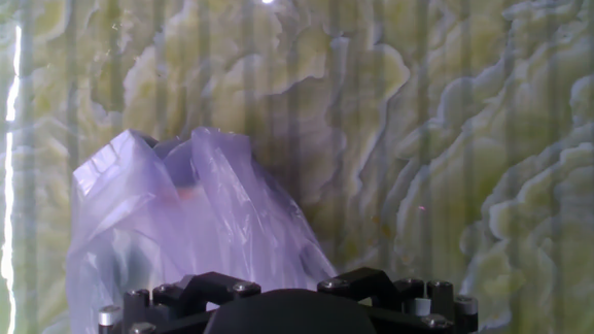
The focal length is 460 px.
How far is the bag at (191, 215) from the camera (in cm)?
33.7
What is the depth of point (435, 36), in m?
0.431
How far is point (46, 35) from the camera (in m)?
0.423
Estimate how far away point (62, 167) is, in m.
0.423
